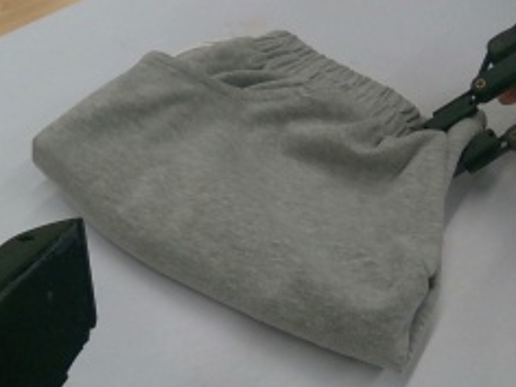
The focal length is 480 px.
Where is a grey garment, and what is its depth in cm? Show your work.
Location: (250, 167)
Endpoints: (89, 96), (438, 248)
Size in pixels = sqrt((438 - 89)**2 + (248 - 96)**2) = 381 px
Actual size ~ 20.1 cm
Depth = focal length * actual size / size in pixels = 480 * 20.1 / 381 = 25.3 cm
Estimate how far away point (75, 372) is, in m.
0.207
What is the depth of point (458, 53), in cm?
38.6
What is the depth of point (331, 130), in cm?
26.5
